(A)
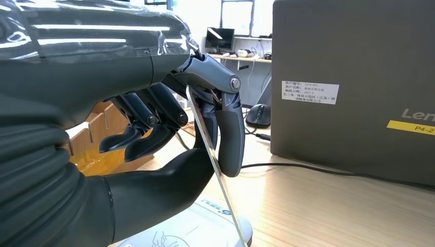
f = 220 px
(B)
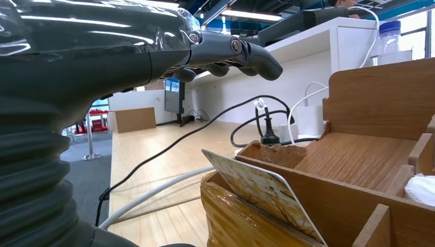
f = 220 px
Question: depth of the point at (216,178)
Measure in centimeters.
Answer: 14

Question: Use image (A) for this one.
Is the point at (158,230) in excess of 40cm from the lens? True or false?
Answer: false

